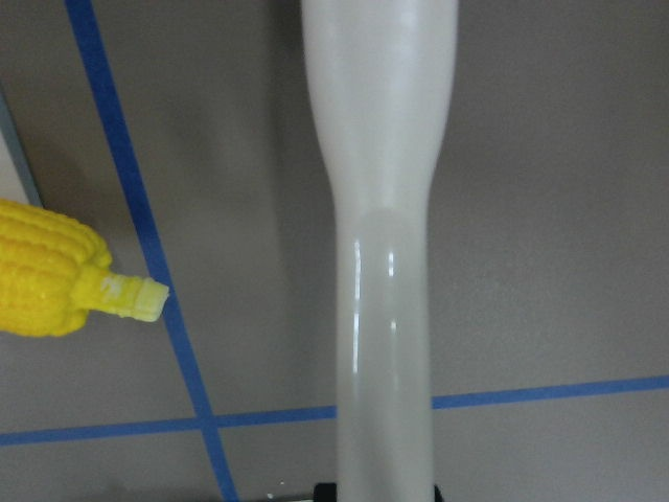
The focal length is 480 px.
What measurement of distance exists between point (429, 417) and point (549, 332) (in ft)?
0.515

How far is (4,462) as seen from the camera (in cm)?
29.7

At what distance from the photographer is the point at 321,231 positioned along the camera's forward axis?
227mm

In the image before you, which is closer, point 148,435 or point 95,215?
point 95,215

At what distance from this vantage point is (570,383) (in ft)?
0.906

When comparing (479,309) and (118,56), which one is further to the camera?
(479,309)

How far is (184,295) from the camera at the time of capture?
242mm

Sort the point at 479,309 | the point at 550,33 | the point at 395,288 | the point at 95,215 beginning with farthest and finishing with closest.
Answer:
1. the point at 479,309
2. the point at 95,215
3. the point at 550,33
4. the point at 395,288

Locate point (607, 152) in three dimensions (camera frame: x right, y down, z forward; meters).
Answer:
(0.120, -0.043, 0.212)

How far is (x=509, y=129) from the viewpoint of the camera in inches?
8.14

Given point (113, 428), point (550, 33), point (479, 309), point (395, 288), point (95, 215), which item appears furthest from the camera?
point (113, 428)

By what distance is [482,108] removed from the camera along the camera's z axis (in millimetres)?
202

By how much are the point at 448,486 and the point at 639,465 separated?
0.123 metres

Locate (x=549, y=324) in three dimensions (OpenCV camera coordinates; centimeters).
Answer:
(11.3, 4.0, 25.6)

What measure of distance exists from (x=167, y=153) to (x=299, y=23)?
7.7cm

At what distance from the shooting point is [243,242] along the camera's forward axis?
9.00 inches

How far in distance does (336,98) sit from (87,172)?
0.448 feet

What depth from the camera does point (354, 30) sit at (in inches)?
4.96

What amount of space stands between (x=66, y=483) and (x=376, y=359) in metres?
0.285

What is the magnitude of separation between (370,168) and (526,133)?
0.371 feet

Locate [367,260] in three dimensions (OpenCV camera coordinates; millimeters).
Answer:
(8, 3, 126)

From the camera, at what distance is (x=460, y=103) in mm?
201

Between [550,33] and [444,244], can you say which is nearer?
[550,33]
